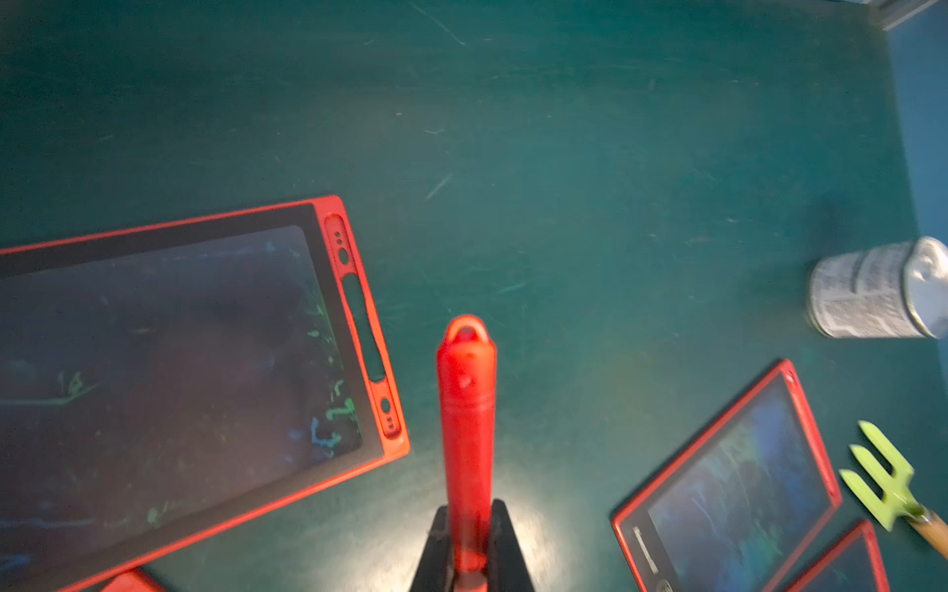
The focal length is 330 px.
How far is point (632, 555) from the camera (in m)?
0.237
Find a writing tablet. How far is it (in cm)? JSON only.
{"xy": [199, 395], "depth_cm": 16.1}
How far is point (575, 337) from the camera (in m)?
0.229
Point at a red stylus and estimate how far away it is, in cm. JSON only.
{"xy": [469, 350], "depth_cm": 6.4}
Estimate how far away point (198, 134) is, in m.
0.167
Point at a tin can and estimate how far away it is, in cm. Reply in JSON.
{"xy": [860, 292], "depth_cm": 27.4}
